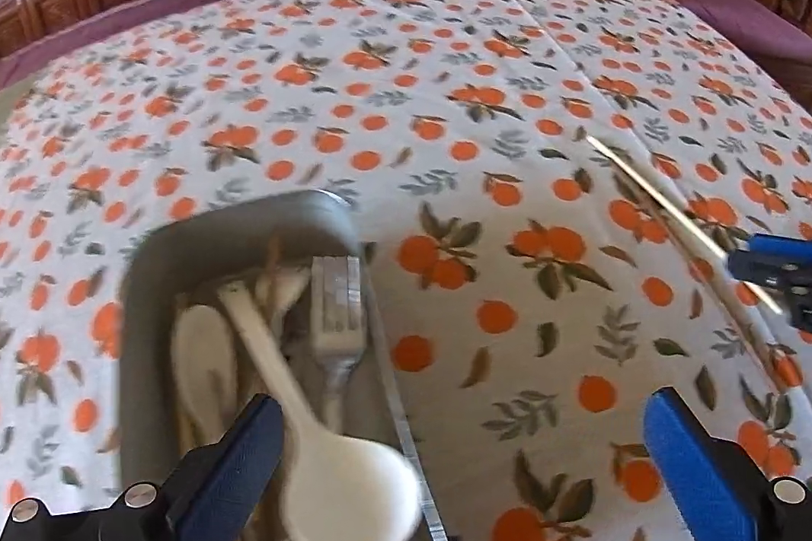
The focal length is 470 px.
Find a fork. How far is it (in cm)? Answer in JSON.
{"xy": [337, 307], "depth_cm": 23.9}
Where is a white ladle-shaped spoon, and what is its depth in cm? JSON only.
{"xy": [350, 502], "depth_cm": 16.7}
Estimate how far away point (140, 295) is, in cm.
19.7
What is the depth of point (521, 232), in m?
0.290
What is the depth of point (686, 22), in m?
0.553
